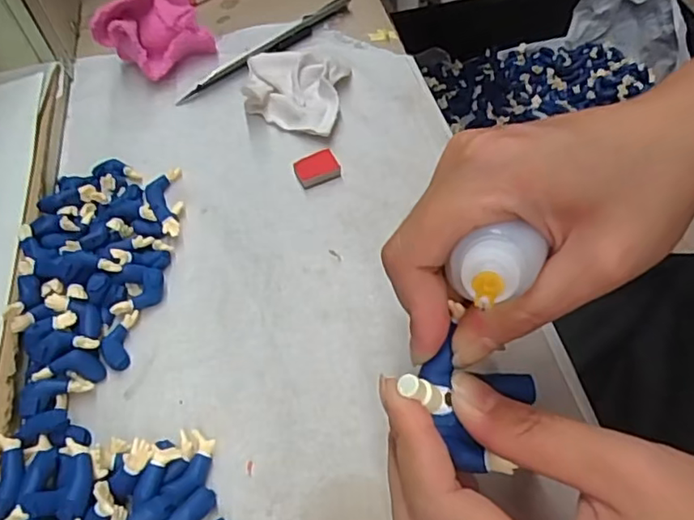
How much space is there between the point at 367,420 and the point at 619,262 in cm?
11.6

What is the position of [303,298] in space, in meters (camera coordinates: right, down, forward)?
(-0.020, 0.018, 0.271)

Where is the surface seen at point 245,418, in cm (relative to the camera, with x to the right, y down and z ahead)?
(-4.2, 6.5, 24.1)

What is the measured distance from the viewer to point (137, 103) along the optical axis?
372 millimetres

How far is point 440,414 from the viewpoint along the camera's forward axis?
0.594ft

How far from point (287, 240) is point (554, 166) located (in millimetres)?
157

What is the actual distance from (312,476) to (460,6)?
0.602m

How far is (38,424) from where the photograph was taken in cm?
23.0

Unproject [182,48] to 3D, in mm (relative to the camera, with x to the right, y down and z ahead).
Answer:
(-104, -134, 370)

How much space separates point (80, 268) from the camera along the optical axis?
26.5 centimetres

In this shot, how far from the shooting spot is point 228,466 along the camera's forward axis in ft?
0.751

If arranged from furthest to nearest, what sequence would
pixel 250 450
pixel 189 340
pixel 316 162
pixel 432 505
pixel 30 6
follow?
pixel 30 6, pixel 316 162, pixel 189 340, pixel 250 450, pixel 432 505

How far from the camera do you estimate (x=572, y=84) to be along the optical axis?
0.693 m

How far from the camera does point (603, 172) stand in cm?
16.3

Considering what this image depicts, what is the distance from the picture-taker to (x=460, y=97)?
0.692 meters

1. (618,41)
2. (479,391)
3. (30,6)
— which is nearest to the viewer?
(479,391)

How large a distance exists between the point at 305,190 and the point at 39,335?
14.6cm

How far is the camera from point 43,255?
0.902 feet

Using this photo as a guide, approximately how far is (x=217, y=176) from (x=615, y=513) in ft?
0.813

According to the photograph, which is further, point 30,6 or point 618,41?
point 618,41

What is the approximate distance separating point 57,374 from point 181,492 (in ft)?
0.261

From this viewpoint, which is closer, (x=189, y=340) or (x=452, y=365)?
(x=452, y=365)

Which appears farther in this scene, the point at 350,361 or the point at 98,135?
the point at 98,135
